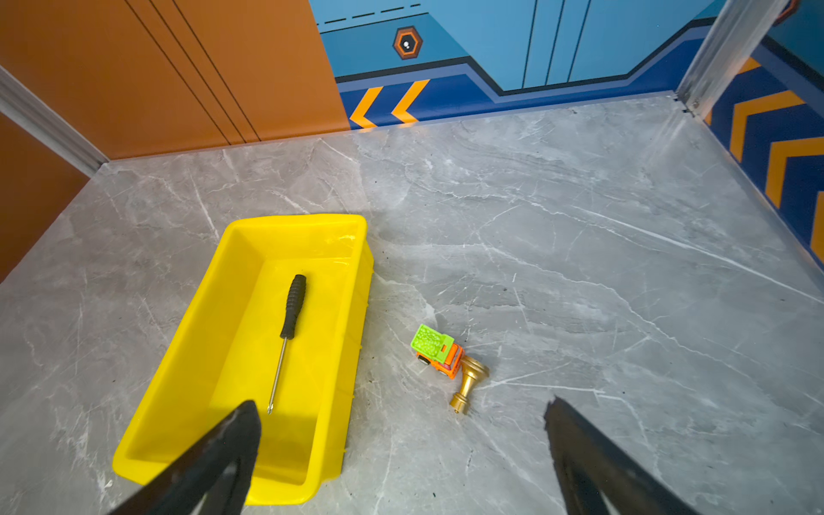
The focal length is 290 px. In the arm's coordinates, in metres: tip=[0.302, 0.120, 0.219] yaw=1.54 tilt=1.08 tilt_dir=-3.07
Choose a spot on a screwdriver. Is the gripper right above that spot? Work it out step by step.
Screwdriver: at (296, 295)
Going straight down, the gripper lands at: (447, 451)
Offset right in the image ≈ -0.172 m
Offset up in the image ≈ 0.149 m
Image right, in the arm's axes = (cos(yaw), sin(yaw)) = (cos(1.54), sin(1.54)) = (0.031, 1.000)
Image up, in the arm's axes = (-sin(yaw), cos(yaw)) = (-1.000, 0.031)
Move = offset right * image right + offset up * image up = -0.172 * (0.031, 1.000) + 0.149 * (-1.000, 0.031) = (-0.154, -0.167) m
New position = tip + move = (0.302, 0.120) + (-0.154, -0.167) = (0.148, -0.047) m
Distance to move = sqrt((-0.154)^2 + (-0.167)^2) = 0.227 m
Lined up (within 0.02 m)? 0.227 >= 0.02, so no
